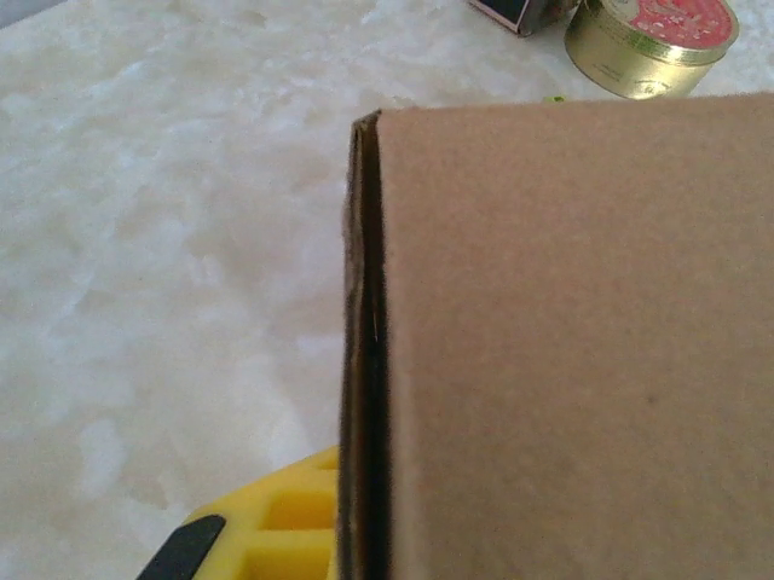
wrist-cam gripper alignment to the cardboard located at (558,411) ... right: 1.5 cm; up: 4.5 cm
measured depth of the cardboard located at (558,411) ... 4.1 cm
